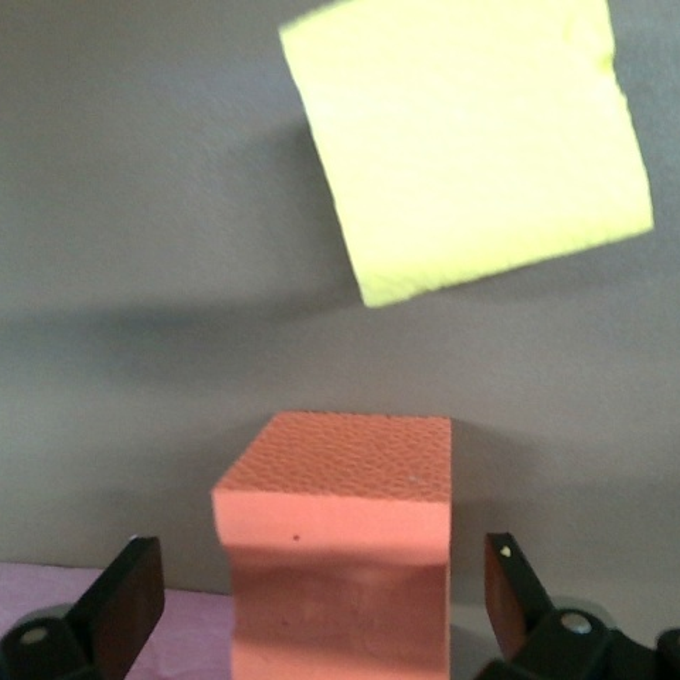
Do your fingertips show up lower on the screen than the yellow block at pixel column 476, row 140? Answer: Yes.
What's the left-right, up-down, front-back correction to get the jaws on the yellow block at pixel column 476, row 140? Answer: Right: 32 mm, up: 105 mm and back: 48 mm.
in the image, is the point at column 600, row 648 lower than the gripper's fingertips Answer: Yes.
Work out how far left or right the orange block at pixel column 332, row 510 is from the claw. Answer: Right: 4 mm.
